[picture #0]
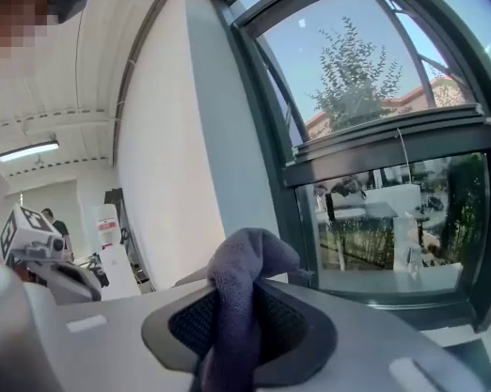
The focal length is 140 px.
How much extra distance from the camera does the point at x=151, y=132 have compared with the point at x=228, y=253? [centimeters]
51.3
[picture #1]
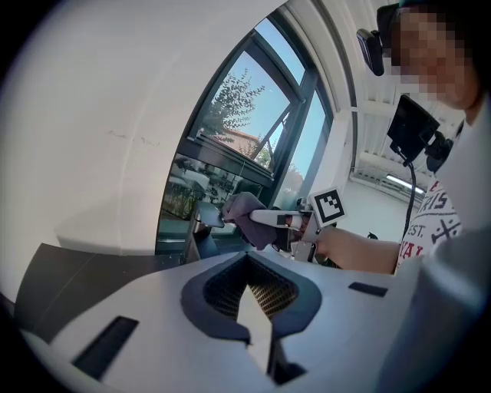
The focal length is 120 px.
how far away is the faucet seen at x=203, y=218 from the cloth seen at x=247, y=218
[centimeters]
9.3
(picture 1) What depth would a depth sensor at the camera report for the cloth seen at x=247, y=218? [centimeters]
24.6
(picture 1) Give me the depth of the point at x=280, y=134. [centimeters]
92.3
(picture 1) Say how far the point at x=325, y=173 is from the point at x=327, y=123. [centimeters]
101.5
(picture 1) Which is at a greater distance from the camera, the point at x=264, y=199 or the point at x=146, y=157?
point at x=264, y=199
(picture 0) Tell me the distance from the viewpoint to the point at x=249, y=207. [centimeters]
38.1
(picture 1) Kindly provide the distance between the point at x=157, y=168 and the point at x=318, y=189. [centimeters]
174.8
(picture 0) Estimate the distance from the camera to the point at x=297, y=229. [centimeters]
52.8
